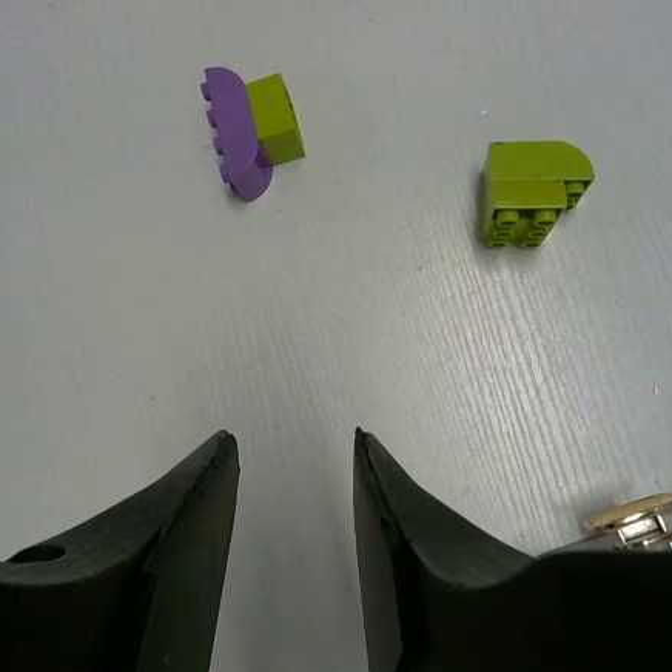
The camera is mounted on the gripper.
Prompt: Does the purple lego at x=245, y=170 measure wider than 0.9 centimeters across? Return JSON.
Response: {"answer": true}

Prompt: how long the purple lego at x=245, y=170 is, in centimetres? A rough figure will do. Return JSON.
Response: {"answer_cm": 7}

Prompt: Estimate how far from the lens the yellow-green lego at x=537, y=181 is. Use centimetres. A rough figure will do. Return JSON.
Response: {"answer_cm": 27}

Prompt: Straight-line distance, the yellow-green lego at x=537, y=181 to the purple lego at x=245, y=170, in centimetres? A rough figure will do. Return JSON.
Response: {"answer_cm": 14}

